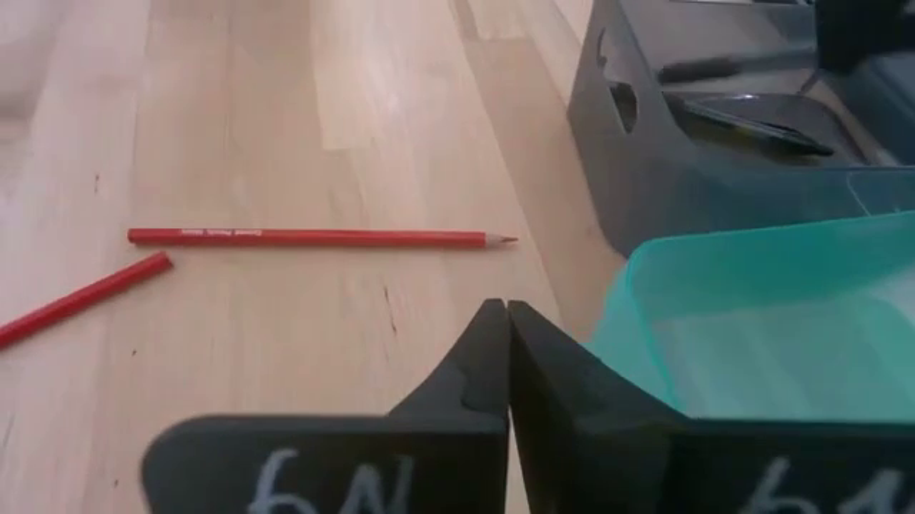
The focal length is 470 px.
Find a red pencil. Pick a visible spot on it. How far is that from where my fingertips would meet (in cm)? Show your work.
Where the fingertips would meet: at (501, 333), depth ≈ 10.9 cm
Red pencil: at (145, 236), depth ≈ 20.5 cm
Forward = object depth - fingertip depth = 20.5 - 10.9 = 9.6 cm
Right of the fingertips ≈ -14.9 cm
Down from the fingertips ≈ -2.7 cm
Straight-line distance = √(forward² + right² + down²) = √(9.6² + (-14.9)² + (-2.7)²) = 17.9 cm
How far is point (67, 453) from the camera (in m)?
0.164
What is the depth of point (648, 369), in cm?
13.6
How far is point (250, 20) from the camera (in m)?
0.292
